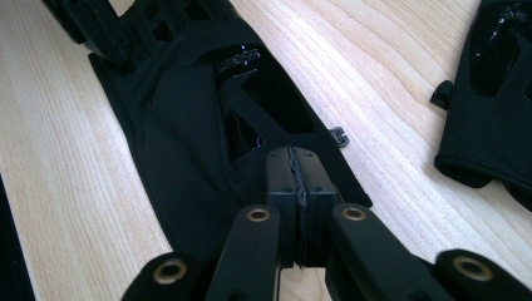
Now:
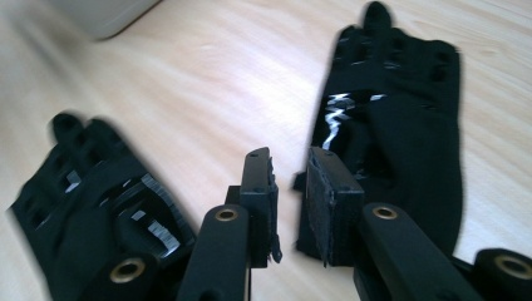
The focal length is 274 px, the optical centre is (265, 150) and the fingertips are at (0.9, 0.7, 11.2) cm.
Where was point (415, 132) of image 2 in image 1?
out of view
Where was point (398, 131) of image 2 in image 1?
out of view
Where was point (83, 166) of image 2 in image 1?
[182, 17]
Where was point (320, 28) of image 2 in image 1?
out of view
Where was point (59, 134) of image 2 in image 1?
out of view
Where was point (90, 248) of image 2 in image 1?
[189, 109]
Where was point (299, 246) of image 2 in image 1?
[436, 163]
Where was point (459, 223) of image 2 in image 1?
out of view
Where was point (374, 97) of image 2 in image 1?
out of view
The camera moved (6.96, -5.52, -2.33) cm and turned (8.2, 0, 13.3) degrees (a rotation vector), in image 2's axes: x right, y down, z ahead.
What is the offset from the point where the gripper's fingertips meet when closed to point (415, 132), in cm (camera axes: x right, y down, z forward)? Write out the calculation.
Same point in image 1: out of view, so can't triangulate
Estimated depth ≈ 18.0 cm
Right of the camera = (x − centre x) × depth ÷ focal length = (415 − 265) × 18.0 ÷ 274 = 9.9 cm
Down from the camera = (y − centre y) × depth ÷ focal length = (132 − 150) × 18.0 ÷ 274 = -1.2 cm
From the fingertips = (right, down, depth) − fingertips = (9.9, -1.2, 18.0) − (0.9, 0.7, 11.2) = (9.0, -1.9, 6.8) cm
Between the fingers? no
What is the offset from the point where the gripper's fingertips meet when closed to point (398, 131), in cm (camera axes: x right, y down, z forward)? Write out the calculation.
Same point in image 1: out of view, so can't triangulate
Estimated depth ≈ 18.2 cm
Right of the camera = (x − centre x) × depth ÷ focal length = (398 − 265) × 18.2 ÷ 274 = 8.8 cm
Down from the camera = (y − centre y) × depth ÷ focal length = (131 − 150) × 18.2 ÷ 274 = -1.3 cm
From the fingertips = (right, down, depth) − fingertips = (8.8, -1.3, 18.2) − (0.9, 0.7, 11.2) = (7.9, -2.0, 7.0) cm
Between the fingers? no
